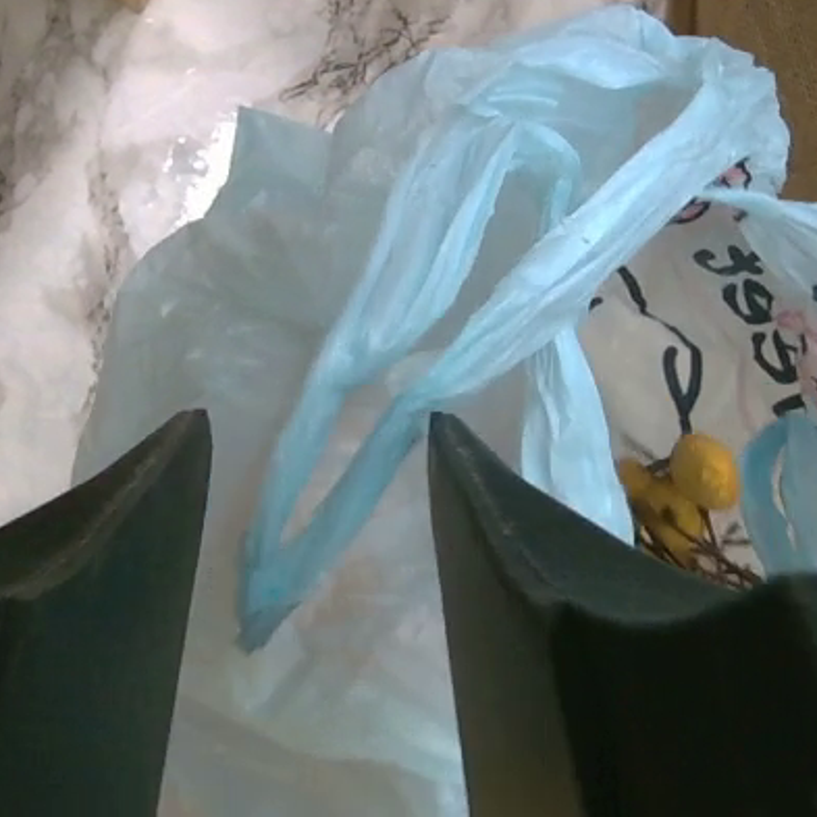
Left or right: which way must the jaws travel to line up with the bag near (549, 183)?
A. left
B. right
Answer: B
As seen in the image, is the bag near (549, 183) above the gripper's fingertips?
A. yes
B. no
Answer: A
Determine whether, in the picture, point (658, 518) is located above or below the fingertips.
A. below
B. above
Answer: A
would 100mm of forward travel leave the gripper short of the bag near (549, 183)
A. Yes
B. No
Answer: B
